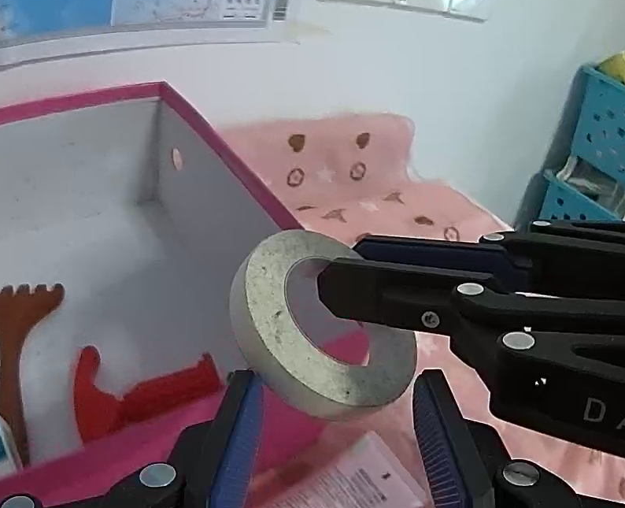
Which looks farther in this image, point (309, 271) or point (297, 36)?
point (297, 36)

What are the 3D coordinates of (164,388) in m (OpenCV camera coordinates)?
(-0.078, 0.070, 0.239)

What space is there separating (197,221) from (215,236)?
27 millimetres

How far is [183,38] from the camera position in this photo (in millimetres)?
339

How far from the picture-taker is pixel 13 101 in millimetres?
287

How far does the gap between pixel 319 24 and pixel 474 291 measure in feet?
1.17

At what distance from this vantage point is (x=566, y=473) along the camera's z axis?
10.14 inches

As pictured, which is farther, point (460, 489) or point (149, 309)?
point (149, 309)

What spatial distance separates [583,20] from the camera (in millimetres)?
626

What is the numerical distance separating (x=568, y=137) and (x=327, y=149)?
2.035ft

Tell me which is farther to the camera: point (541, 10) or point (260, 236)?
point (541, 10)

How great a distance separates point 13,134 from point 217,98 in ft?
0.58

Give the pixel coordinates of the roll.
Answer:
(316,331)

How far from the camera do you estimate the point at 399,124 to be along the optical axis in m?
0.50

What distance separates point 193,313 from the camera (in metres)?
0.31

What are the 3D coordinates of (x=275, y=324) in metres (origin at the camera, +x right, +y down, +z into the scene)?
(-0.009, 0.018, 0.122)

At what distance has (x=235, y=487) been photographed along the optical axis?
0.09 metres

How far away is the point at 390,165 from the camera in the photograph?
0.52 meters

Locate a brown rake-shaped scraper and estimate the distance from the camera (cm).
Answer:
(10, 335), 25.1 cm
